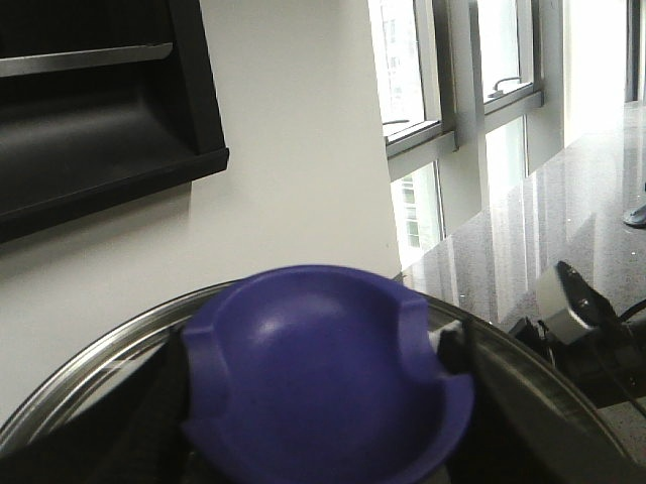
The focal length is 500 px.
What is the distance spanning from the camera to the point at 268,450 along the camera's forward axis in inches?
3.78

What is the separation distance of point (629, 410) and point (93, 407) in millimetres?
590

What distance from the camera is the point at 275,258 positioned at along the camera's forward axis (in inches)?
26.44

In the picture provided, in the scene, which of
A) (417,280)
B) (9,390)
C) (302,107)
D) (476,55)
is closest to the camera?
(9,390)

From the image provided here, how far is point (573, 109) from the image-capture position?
236.9cm

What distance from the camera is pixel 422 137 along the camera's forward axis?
1.64 m

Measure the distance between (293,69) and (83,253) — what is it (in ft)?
1.15

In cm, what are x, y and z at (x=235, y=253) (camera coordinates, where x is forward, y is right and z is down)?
(61.9, -11.0, 3.9)

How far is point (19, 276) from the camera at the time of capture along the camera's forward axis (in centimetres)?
44.3

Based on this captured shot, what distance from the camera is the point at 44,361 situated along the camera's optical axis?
0.47m

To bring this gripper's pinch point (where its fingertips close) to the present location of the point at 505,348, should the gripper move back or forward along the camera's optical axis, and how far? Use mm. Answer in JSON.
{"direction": "forward", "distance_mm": 43}

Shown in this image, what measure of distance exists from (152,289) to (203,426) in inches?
18.73

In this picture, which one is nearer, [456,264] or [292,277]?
[292,277]

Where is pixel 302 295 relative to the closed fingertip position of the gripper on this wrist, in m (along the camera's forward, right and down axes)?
(0.012, -0.005, -0.014)

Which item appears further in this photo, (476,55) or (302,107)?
(476,55)

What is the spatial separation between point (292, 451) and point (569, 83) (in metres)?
2.62

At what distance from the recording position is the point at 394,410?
0.10 m

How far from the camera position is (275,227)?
0.67m

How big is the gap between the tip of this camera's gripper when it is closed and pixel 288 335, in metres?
0.01

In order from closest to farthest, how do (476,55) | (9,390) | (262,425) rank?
(262,425) < (9,390) < (476,55)

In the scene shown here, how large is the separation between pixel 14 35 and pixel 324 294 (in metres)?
0.39

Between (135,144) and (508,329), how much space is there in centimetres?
54.4

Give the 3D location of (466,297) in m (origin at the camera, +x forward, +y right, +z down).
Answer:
(0.798, 0.229, 0.121)

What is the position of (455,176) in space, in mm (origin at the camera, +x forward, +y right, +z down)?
(1804, 478, -164)

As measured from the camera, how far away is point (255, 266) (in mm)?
647

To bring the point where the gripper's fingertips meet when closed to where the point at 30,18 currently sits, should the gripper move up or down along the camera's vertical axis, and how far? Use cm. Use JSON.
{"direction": "up", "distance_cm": 19.3}

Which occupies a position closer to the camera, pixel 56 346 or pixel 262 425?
pixel 262 425
